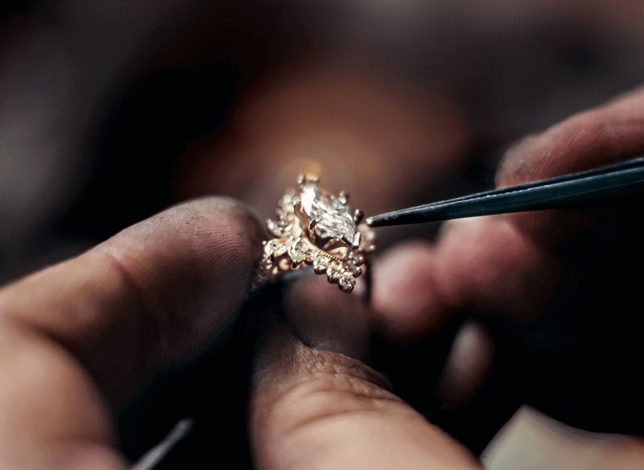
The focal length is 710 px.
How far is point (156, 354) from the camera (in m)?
0.085
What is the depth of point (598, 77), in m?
0.113
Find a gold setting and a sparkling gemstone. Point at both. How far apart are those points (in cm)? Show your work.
Gold setting: at (317, 236), depth ≈ 9.8 cm
Sparkling gemstone: at (327, 213), depth ≈ 9.8 cm
Offset across the image ≈ 0.3 cm
Depth offset = 9.8 − 9.8 = 0.0 cm
Total distance = √(offset across the image² + depth offset²) = √(0.3² + 0.0²) = 0.3 cm
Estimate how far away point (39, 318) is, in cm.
7.6
